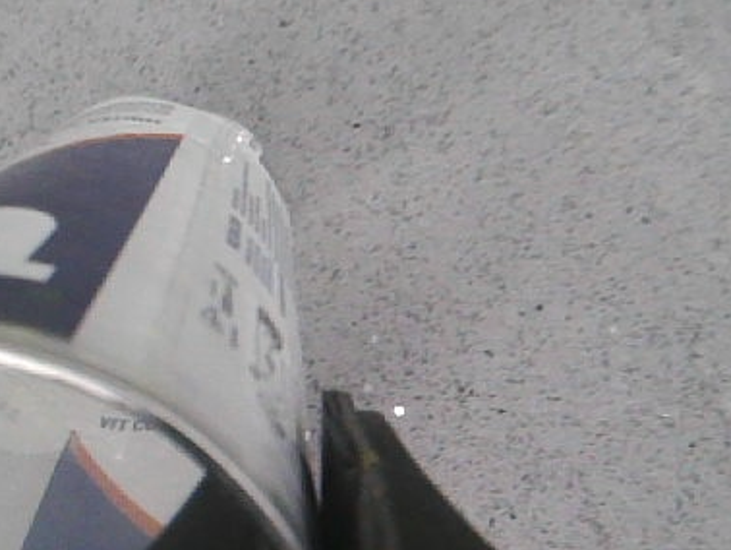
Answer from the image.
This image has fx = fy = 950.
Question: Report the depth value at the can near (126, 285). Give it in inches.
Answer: About 4.0 inches from the camera.

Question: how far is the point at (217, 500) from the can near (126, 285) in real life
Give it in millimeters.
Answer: Approximately 25 millimeters.

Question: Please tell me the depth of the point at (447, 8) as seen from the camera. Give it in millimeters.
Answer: It's roughly 378 millimeters from the lens.

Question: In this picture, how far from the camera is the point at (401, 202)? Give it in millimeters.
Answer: The point at (401, 202) sits about 354 millimeters away.

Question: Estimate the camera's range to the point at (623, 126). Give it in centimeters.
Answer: 38.0 centimeters from the camera.

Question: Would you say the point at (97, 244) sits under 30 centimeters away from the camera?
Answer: yes

